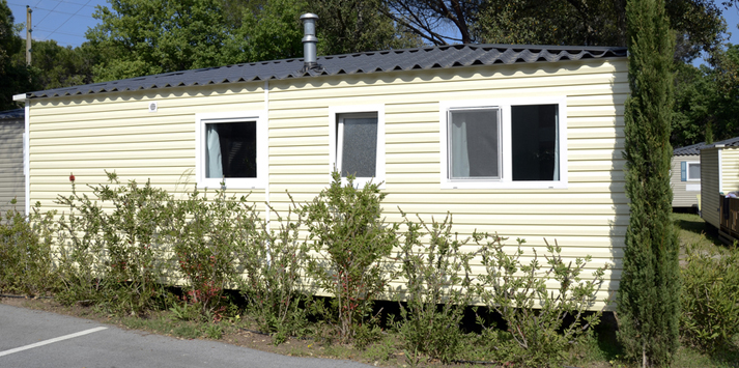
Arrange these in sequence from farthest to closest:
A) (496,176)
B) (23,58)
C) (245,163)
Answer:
(23,58) > (245,163) > (496,176)

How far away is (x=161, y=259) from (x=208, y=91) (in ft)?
7.21

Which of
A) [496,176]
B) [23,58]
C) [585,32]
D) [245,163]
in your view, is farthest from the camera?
[23,58]

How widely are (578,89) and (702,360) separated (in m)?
2.76

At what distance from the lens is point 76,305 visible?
273 inches

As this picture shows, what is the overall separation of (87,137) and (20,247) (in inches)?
67.5

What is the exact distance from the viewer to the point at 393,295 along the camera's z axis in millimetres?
5899

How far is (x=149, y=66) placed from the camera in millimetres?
25225

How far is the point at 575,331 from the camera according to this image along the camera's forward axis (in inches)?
192

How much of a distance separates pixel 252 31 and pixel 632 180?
2243 centimetres

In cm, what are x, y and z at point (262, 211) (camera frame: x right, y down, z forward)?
(-127, 33, 648)

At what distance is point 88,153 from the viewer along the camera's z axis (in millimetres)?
7403

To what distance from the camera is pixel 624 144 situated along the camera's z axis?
5.20 metres

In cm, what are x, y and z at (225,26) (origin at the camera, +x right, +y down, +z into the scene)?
(-706, -772, 2674)

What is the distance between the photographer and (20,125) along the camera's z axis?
1183cm

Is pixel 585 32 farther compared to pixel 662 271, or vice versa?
pixel 585 32

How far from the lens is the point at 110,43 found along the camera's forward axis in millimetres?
26176

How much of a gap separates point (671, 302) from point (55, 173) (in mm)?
7664

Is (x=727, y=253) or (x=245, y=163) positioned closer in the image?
(x=727, y=253)

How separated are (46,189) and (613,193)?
7.33 meters

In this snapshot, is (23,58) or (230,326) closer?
(230,326)

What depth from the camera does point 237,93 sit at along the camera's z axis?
6631mm

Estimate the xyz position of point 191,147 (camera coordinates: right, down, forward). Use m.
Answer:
(-2.24, -0.45, 6.85)
